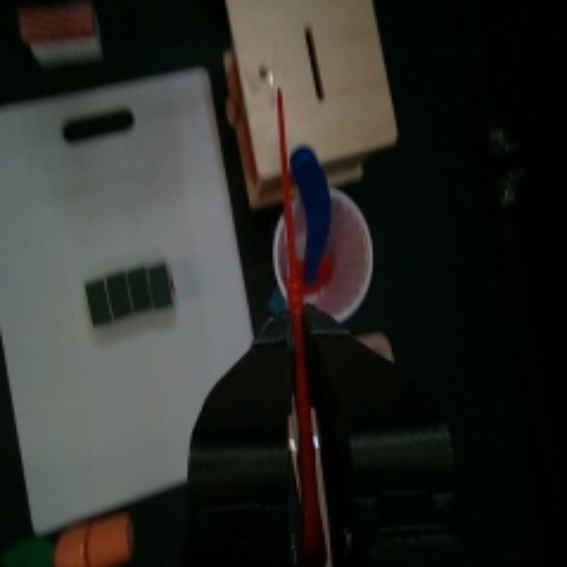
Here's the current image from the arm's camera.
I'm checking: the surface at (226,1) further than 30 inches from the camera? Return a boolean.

False

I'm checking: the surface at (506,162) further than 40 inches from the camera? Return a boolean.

False

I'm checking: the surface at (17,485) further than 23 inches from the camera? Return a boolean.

False

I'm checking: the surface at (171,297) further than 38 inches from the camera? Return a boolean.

False

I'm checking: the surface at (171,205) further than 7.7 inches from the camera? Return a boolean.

True

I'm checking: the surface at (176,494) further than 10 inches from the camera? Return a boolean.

True

